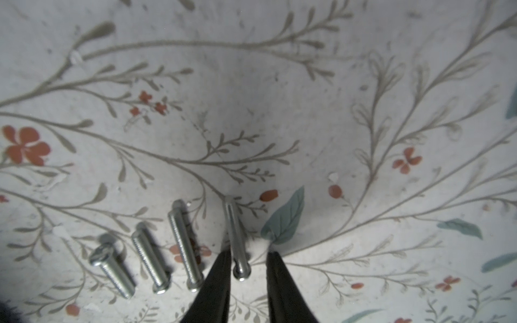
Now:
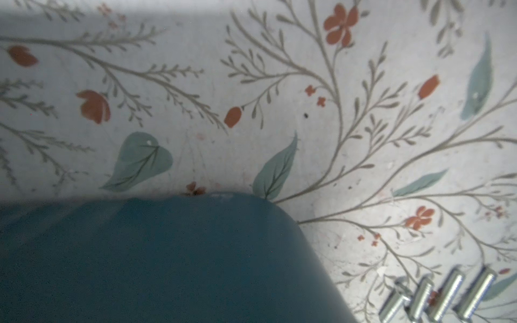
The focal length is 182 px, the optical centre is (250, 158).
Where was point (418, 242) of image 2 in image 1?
[69, 182]
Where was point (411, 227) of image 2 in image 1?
[30, 163]
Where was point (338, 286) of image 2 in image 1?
[27, 262]
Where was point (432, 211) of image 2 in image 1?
[35, 130]
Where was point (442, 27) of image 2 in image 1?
out of view
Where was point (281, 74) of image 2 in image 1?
out of view
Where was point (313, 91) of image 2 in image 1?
out of view
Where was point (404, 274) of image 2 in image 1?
[102, 230]
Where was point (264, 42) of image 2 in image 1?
out of view
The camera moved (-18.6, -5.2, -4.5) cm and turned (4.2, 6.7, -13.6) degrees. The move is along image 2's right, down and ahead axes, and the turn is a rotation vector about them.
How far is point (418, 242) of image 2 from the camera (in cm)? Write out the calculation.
Same point in image 1: (69, 182)
Lens distortion: small
Corrected for the turn = (69, 182) rotated by (-4.2, -6.7, 13.6) degrees = (18, 147)
Parallax in x = 18 - 418 = -400 px
Pixels from centre = 18 - 250 = -232 px
Depth = (focal length * move right - pixels from centre * move ahead) / parallax = (182 * (-18.6) - (-232) * (-4.5)) / (-400) = (-3385.2 - 1044) / (-400) = -4429.2 / (-400) = 11.1 cm
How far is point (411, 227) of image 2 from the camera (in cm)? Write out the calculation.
Same point in image 1: (30, 163)
Lens distortion: small
Corrected for the turn = (30, 163) rotated by (-4.2, -6.7, 13.6) degrees = (-25, 115)
Parallax in x = -25 - 411 = -436 px
Pixels from centre = -25 - 250 = -275 px
Depth = (focal length * move right - pixels from centre * move ahead) / parallax = (182 * (-18.6) - (-275) * (-4.5)) / (-436) = (-3385.2 - 1237.5) / (-436) = -4622.7 / (-436) = 10.6 cm
